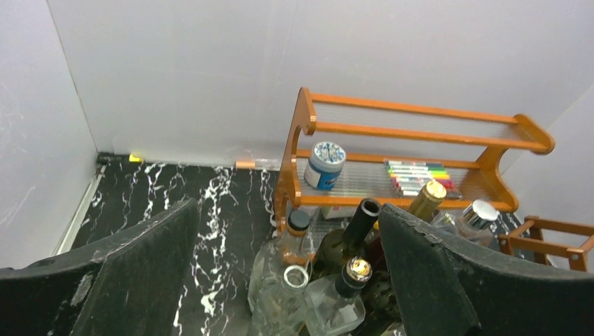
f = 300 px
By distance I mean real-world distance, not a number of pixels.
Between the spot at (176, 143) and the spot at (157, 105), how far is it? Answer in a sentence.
The real-world distance between the spot at (157, 105) and the spot at (176, 143) is approximately 109 mm.
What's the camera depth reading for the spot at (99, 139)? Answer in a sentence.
The distance between the camera and the spot at (99, 139) comes out to 710 mm.
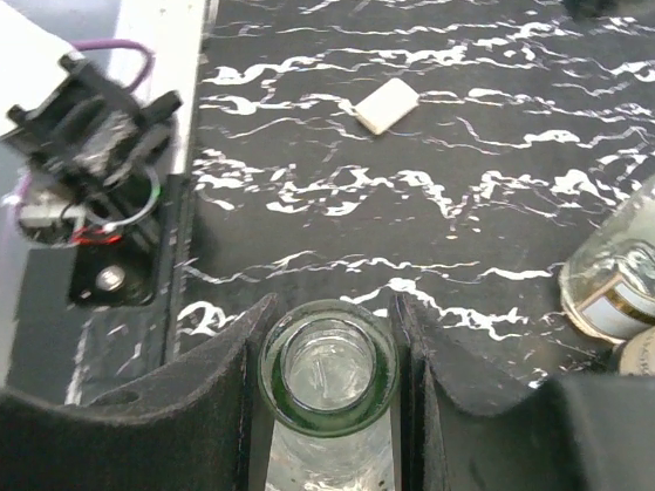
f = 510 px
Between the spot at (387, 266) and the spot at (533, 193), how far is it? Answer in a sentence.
The real-world distance between the spot at (533, 193) and the spot at (387, 266) is approximately 155 mm.
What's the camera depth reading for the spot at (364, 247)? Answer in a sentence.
The distance between the camera and the spot at (364, 247) comes out to 441 mm.
